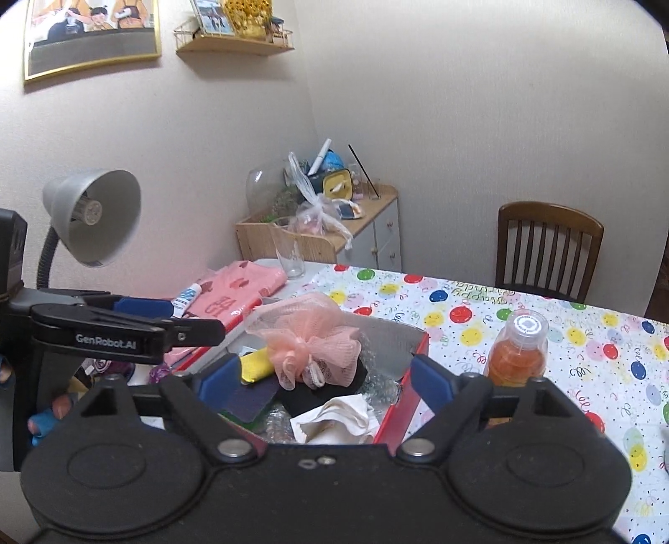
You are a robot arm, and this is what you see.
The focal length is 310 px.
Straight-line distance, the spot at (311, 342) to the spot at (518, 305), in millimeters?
The vector from the spot at (311, 342) to the spot at (518, 305) has a length of 431mm.

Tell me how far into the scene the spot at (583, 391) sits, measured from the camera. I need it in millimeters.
From the lens, the spot at (583, 391) is about 328mm away.

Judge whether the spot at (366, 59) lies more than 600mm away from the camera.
yes

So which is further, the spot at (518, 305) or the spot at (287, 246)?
Between the spot at (518, 305) and the spot at (287, 246), the one lying at greater depth is the spot at (287, 246).

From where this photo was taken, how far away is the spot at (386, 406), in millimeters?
The depth at the spot at (386, 406) is 375mm.

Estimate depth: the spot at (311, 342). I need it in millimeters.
The depth of the spot at (311, 342) is 358mm.

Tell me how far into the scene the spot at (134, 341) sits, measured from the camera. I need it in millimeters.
From the viewpoint of this photo, the spot at (134, 341) is 135mm away.

